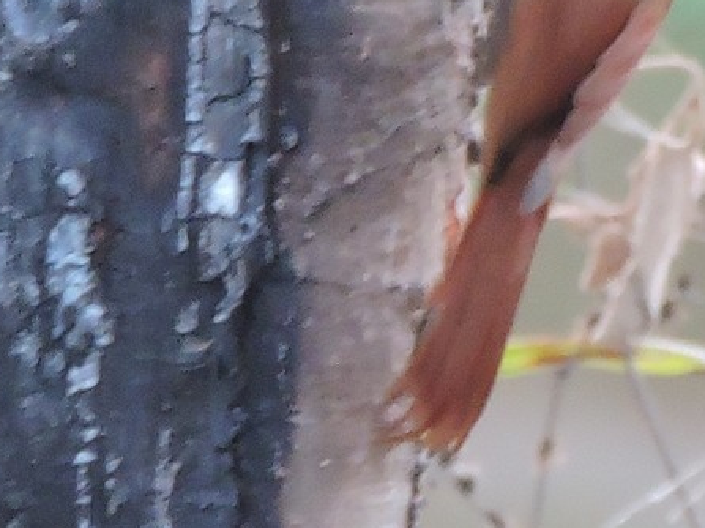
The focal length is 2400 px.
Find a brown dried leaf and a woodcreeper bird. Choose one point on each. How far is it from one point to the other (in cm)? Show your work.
Brown dried leaf: pixel (645, 219), depth ≈ 56.2 cm
Woodcreeper bird: pixel (593, 21), depth ≈ 50.0 cm
Offset across the image ≈ 4.7 cm
Depth offset = 56.2 - 50.0 = 6.2 cm
Distance = √(offset across the image² + depth offset²) = √(4.7² + 6.2²) = 7.8 cm
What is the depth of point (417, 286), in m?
0.462
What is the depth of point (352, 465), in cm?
45.7
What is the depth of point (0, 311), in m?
0.435
